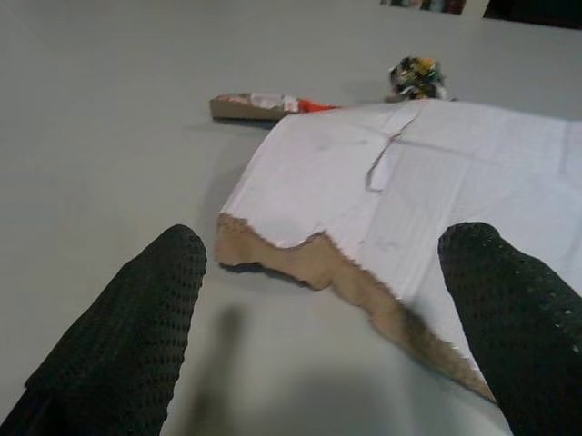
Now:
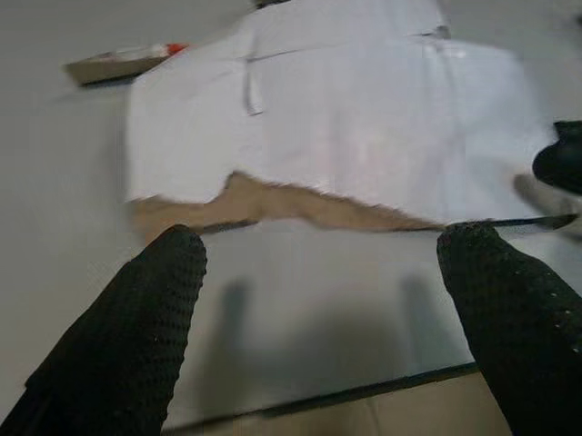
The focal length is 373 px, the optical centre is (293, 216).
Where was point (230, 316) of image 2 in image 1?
[318, 394]
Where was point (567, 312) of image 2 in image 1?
on the gripper
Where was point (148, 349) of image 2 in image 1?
on the gripper
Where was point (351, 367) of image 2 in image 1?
out of view
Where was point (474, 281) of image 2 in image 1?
on the gripper
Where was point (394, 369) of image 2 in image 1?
out of view
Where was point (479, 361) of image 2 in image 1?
on the gripper
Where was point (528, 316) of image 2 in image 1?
on the gripper
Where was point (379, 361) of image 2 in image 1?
out of view
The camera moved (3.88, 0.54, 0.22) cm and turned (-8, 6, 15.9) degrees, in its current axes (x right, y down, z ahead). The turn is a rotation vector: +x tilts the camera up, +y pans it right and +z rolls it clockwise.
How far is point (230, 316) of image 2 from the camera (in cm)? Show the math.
Same point in image 1: (318, 394)
Lens distortion: small
Corrected for the turn = (318, 394) rotated by (8, -6, -15.9) degrees = (317, 326)
Disparity in x = 317 - 230 = 87 px
Pixels from centre = 317 - 293 = 24 px
Depth = (focal length * move right - pixels from centre * move ahead) / disparity = (373 * 3.88 - 24 * 0.22) / 87 = (1447.24 - 5.28) / 87 = 1441.96 / 87 = 16.6 cm
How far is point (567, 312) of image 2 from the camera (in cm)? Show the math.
Same point in image 1: it moves with the camera, so can't triangulate
Estimated depth ≈ 6.0 cm
